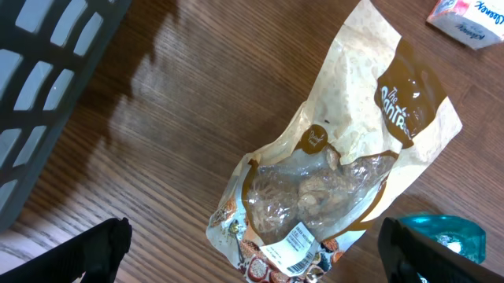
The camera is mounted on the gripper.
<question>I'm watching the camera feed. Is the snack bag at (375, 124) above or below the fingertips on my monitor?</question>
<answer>above</answer>
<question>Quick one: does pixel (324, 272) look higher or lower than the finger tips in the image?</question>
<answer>lower</answer>
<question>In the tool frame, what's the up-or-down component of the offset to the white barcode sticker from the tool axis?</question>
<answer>down by 3.5in</answer>
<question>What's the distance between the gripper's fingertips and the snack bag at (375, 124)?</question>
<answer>4.9in</answer>
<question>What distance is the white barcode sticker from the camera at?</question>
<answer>7.6in</answer>
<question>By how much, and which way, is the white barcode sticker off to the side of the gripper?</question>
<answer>right by 1.2in</answer>
